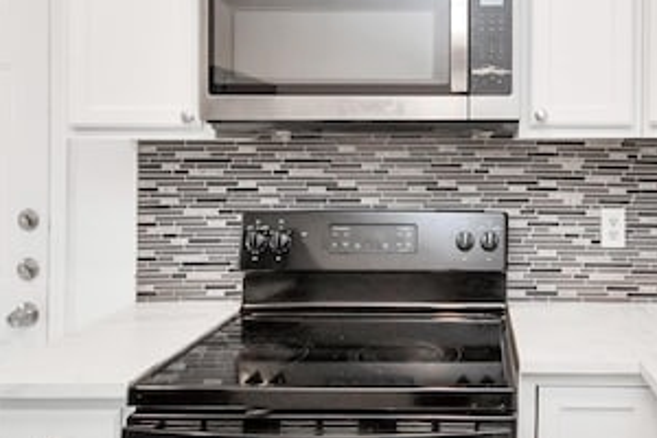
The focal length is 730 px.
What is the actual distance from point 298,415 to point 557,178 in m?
1.00

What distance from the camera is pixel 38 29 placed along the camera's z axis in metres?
2.30

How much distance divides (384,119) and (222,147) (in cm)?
64

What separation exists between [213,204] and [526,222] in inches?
35.7

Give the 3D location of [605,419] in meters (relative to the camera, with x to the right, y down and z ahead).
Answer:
(0.58, 0.42, 1.52)

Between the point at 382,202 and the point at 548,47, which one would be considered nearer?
the point at 548,47

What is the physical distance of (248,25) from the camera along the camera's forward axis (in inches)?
68.5

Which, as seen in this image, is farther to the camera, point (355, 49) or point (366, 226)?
point (366, 226)

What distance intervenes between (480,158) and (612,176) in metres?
0.38

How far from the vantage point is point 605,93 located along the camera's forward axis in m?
1.69

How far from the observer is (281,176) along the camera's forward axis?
215 cm

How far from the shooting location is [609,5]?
5.44ft

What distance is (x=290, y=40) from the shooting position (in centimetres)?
173

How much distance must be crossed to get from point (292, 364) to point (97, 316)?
2.88 feet

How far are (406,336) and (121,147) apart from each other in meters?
1.01

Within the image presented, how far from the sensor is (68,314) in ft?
7.71

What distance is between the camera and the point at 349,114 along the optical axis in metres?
1.72

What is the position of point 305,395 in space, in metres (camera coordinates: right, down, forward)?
(-0.04, 0.34, 1.50)

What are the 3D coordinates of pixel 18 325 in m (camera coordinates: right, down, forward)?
(-0.91, 0.30, 2.40)

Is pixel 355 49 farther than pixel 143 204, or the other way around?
pixel 143 204

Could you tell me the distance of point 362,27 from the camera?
66.9 inches
